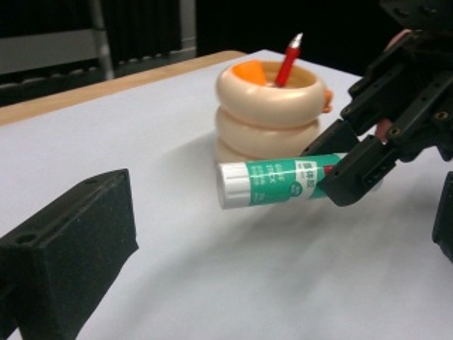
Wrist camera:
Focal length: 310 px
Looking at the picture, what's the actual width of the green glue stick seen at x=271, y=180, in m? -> About 0.023 m, judging by the image.
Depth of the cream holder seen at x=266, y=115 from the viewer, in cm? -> It's roughly 25.2 cm from the lens.
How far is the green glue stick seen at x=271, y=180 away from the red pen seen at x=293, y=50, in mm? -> Roughly 184 mm.
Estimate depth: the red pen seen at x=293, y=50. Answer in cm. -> About 29.8 cm.
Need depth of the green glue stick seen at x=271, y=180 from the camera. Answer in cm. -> It's 16.3 cm away.
